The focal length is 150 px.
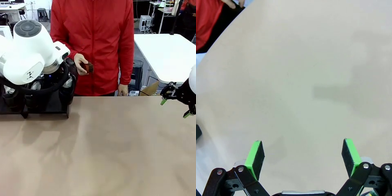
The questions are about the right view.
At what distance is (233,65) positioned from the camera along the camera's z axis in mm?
370

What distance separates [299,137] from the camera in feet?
1.12

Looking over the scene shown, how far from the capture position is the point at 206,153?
19.37 inches

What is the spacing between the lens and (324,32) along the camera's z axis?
0.28m

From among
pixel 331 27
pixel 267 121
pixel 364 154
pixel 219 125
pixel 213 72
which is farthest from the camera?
pixel 219 125

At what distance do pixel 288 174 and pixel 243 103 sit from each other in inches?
9.09

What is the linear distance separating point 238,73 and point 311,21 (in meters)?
0.22

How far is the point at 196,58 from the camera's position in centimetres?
167.5

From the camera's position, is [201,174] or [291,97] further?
[201,174]

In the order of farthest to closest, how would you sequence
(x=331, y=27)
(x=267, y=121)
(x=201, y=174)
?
(x=201, y=174) > (x=267, y=121) > (x=331, y=27)

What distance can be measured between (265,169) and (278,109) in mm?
197

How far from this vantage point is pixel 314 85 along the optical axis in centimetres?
30.9

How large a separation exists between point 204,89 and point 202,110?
76mm

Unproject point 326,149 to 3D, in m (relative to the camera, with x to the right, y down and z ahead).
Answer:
(0.074, 0.120, 0.326)

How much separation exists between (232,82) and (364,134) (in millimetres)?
357

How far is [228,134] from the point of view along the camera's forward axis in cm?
42.1

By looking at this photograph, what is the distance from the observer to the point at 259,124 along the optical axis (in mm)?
373

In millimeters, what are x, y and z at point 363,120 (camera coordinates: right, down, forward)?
(146, 48, 288)

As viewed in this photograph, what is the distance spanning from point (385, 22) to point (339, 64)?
0.463 ft

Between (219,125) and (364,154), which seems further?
(219,125)

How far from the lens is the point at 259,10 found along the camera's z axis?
12.60 inches

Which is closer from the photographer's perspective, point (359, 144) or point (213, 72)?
point (359, 144)

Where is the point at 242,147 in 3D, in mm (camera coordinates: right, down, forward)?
(-158, 148, 411)
